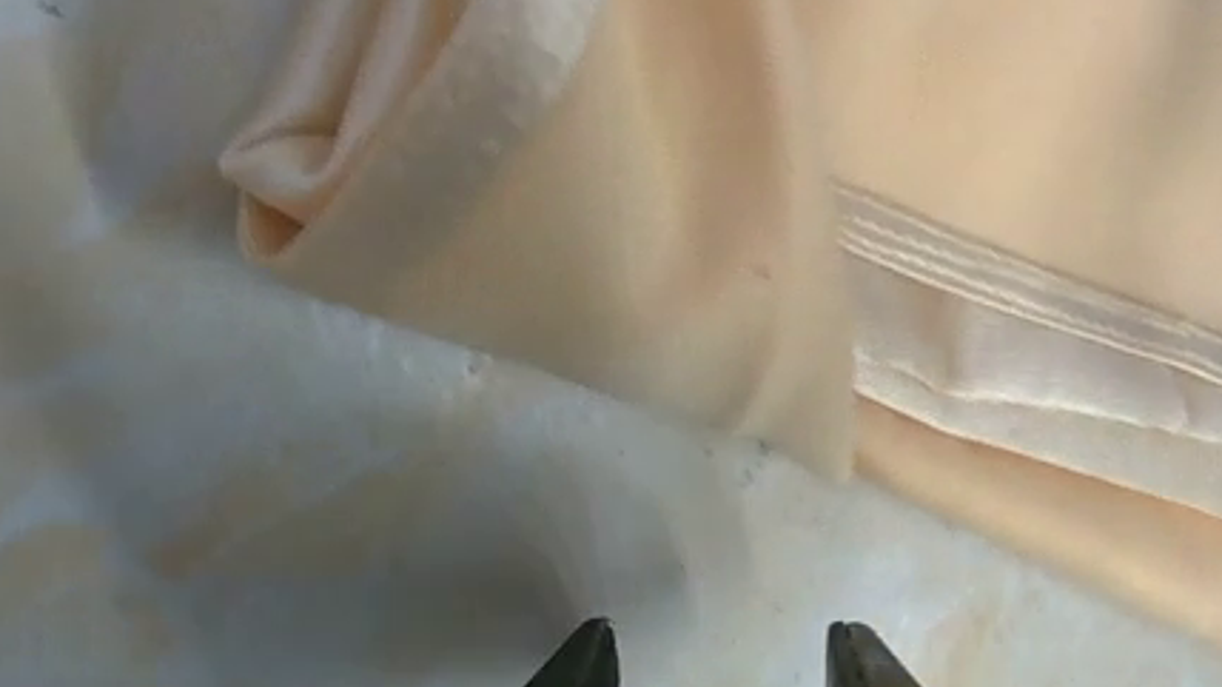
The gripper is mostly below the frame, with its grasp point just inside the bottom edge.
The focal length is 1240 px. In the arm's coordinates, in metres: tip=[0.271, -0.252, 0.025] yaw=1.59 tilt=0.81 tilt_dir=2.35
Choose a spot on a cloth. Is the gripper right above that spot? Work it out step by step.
Cloth: pixel (799, 118)
Where the gripper would land: (659, 616)
Gap right in the picture ≈ 0.004 m
Gap up in the picture ≈ 0.062 m
Picture right, in the arm's axes = (cos(yaw), sin(yaw)) = (cos(1.59), sin(1.59)) = (-0.019, 1.000)
Picture up, in the arm's axes = (-sin(yaw), cos(yaw)) = (-1.000, -0.019)
Move = gap right × picture right + gap up × picture up = 0.004 × (-0.019, 1.000) + 0.062 × (-1.000, -0.019) = (-0.062, 0.003) m
Goal = tip + move = (0.271, -0.252) + (-0.062, 0.003) = (0.209, -0.249) m
Distance to move = √((-0.062)² + 0.003²) = 0.062 m
Lined up (within 0.02 m)? 0.062 ≥ 0.02, so no
